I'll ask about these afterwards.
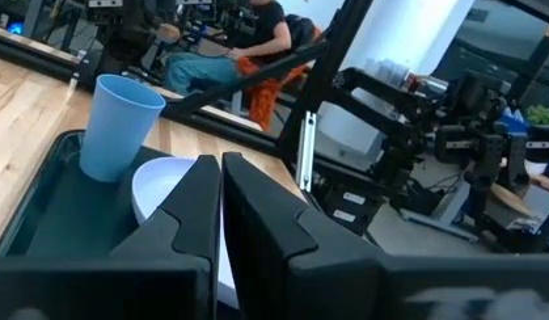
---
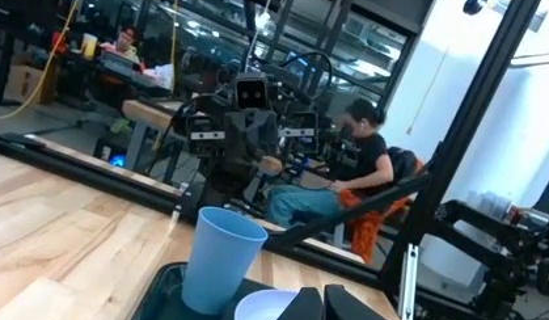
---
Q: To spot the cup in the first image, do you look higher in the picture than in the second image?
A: yes
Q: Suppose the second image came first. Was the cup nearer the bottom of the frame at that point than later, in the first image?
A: yes
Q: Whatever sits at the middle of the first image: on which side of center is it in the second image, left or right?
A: right
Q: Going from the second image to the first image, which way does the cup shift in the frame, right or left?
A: left
